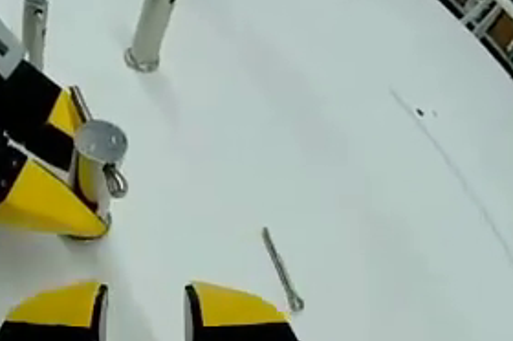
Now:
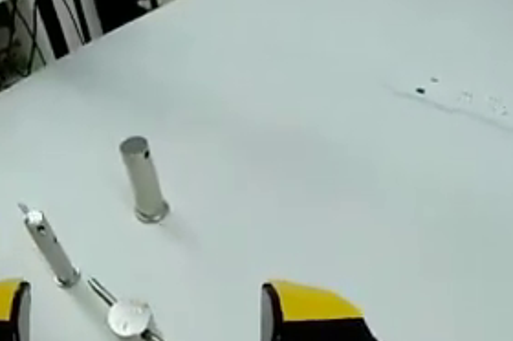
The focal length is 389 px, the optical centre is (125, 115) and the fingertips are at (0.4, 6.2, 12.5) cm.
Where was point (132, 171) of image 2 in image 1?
[149, 9]
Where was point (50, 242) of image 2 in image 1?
[38, 31]
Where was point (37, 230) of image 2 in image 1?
[34, 11]
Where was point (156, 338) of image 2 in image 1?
[119, 177]
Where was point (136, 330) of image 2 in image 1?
[100, 159]
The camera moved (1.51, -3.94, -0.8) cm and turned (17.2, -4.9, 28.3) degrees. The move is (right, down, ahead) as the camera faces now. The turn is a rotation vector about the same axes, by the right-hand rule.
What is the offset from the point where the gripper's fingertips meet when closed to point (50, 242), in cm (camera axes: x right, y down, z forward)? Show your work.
Match in image 1: (38, 31)
Lens distortion: too large to triangulate
Depth by eye ≈ 22.4 cm
Right of the camera ≈ -4.6 cm
Down from the camera ≈ 7.8 cm
Offset = (right, down, depth) - fingertips = (-4.6, 7.8, 22.4) - (0.4, 6.2, 12.5) = (-5.0, 1.6, 9.9) cm
Would the fingertips close on that exact spot? no
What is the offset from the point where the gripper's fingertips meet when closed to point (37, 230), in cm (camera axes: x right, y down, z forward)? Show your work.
Match in image 1: (34, 11)
Lens distortion: too large to triangulate
Depth by eye ≈ 21.6 cm
Right of the camera ≈ -5.1 cm
Down from the camera ≈ 6.7 cm
Offset = (right, down, depth) - fingertips = (-5.1, 6.7, 21.6) - (0.4, 6.2, 12.5) = (-5.5, 0.5, 9.1) cm
Would the fingertips close on that exact spot? no
